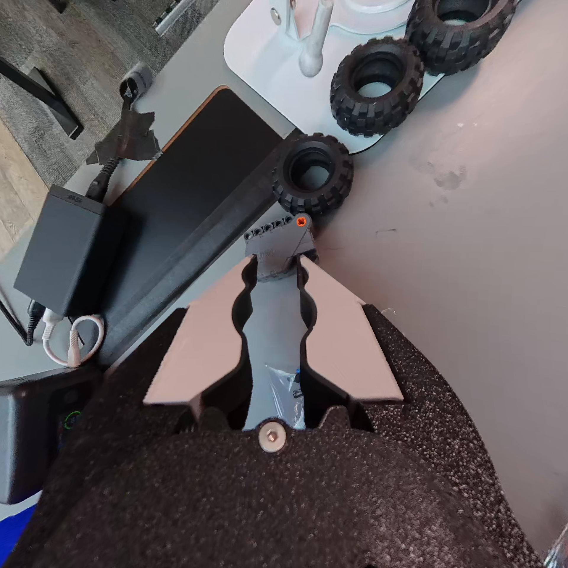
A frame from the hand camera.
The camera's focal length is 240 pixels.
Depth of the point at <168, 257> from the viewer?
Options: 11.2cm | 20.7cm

20.7cm

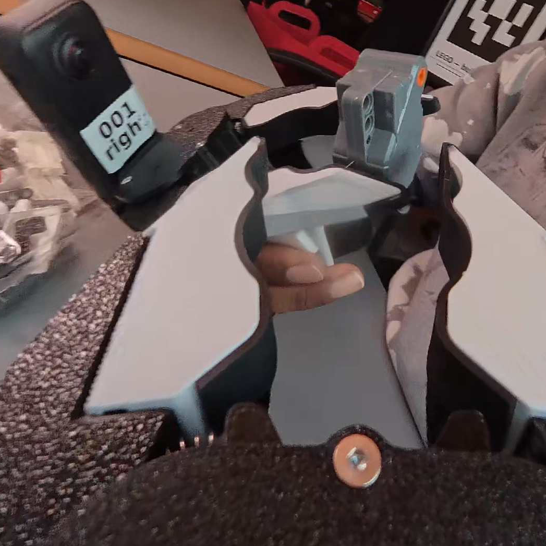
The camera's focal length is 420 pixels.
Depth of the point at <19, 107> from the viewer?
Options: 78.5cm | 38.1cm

38.1cm

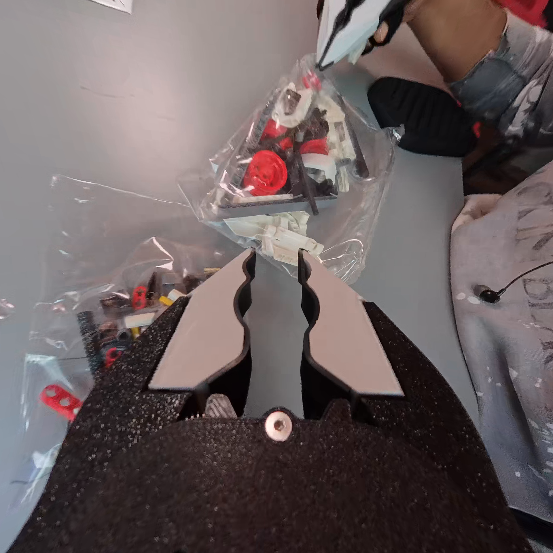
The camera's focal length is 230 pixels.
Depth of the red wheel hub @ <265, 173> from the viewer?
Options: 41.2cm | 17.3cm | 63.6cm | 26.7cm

17.3cm

